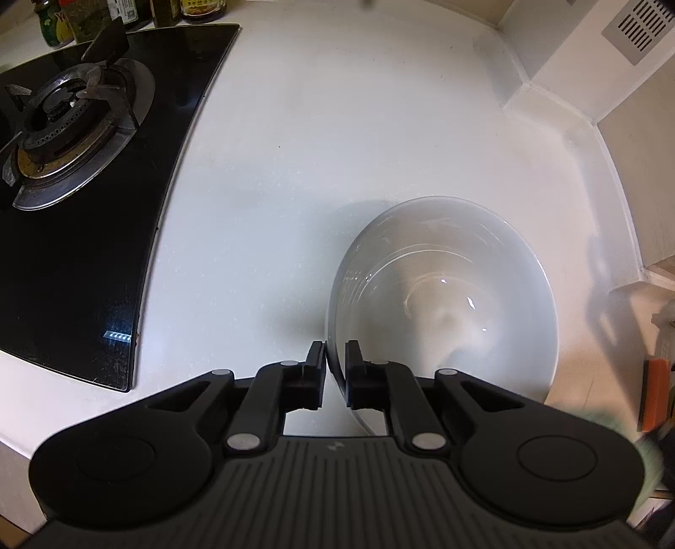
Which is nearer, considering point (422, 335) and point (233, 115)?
point (422, 335)

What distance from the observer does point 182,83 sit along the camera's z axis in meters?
0.243

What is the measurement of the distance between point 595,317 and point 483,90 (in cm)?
31.9

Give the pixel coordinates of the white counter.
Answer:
[274,190]

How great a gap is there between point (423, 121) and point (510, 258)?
0.631 ft

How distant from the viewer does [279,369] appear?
9.8 cm

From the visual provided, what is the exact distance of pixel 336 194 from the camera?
246 mm

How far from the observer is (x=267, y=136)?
24.8cm

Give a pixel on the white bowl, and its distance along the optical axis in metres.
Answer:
(443, 296), 0.194 metres

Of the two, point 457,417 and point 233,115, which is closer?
point 457,417

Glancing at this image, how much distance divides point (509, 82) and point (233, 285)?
1.341 ft

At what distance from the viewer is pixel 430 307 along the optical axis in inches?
7.67

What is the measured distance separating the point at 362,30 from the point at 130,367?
0.444 m

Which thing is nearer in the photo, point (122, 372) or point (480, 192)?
point (122, 372)

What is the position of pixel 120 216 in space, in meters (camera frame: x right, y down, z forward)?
(-0.170, -0.047, 0.200)

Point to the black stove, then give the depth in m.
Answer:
[85, 169], 0.197 m

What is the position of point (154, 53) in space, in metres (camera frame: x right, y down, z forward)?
(-0.212, -0.256, 0.247)

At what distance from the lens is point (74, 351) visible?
0.167 m

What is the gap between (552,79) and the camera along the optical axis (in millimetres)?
269

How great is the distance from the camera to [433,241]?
0.592 ft
